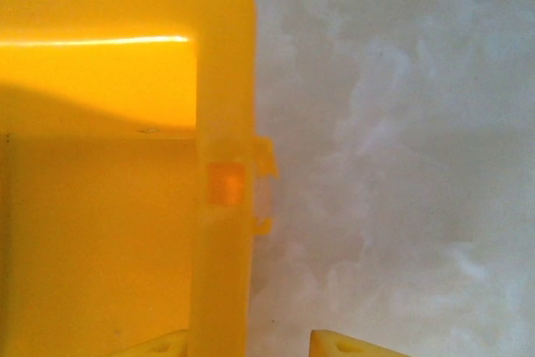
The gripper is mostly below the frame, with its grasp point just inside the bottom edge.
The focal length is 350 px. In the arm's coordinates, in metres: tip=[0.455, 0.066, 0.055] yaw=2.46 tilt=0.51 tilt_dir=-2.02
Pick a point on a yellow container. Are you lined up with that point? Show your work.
Yellow container: at (117, 156)
Where the gripper would land: (254, 347)
Offset right in the picture: about -0.060 m
Offset up in the picture: about 0.061 m
Picture right, in the arm's axes = (cos(yaw), sin(yaw)) = (cos(2.46), sin(2.46)) = (-0.777, 0.630)
Picture up, in the arm's axes = (-sin(yaw), cos(yaw)) = (-0.630, -0.777)
Move = offset right * picture right + offset up * picture up = -0.060 * (-0.777, 0.630) + 0.061 * (-0.630, -0.777) = (0.008, -0.085) m
New position = tip + move = (0.455, 0.066) + (0.008, -0.085) = (0.463, -0.019) m
Length of the move = sqrt(0.008^2 + (-0.085)^2) = 0.085 m
Lined up (within 0.02 m)? 0.085 >= 0.02, so no
